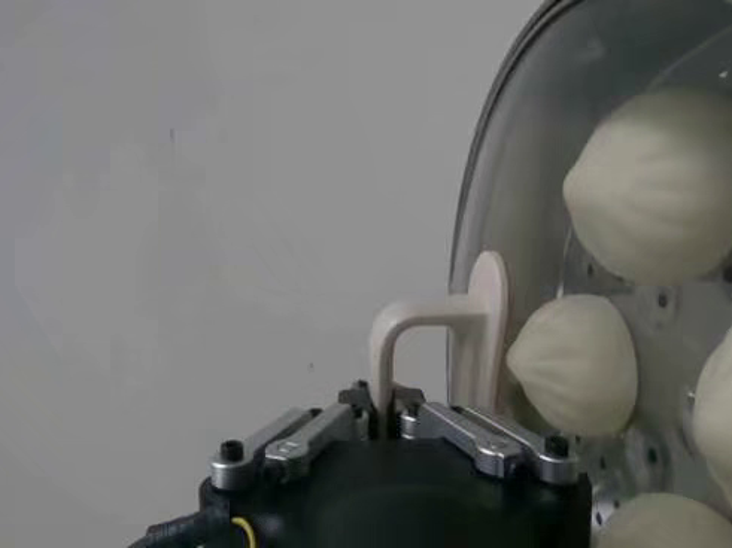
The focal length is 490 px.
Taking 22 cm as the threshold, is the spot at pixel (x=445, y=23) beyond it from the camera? Yes.
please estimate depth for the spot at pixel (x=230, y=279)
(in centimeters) The spot at pixel (x=230, y=279) sits about 48.3 cm away.
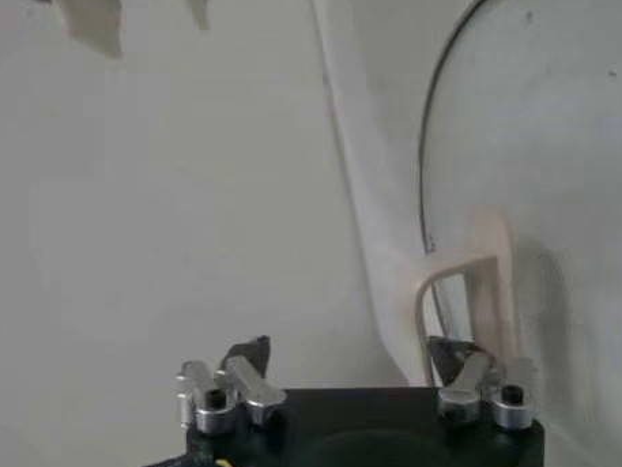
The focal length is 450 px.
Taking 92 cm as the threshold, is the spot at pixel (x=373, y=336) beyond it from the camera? No.
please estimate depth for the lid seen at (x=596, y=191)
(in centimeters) The lid seen at (x=596, y=191) sits about 16.5 cm away.
